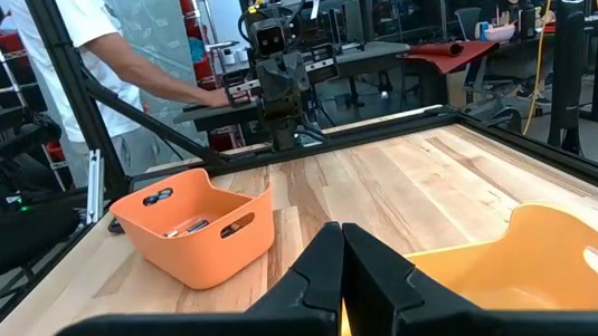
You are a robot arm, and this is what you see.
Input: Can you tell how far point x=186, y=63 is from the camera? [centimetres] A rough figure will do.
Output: 223
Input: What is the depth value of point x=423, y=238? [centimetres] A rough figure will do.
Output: 41
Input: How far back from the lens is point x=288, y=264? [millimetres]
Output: 416
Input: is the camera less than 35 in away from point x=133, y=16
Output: No
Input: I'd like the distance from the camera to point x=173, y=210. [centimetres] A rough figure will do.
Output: 55
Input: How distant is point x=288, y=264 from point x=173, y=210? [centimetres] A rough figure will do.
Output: 23
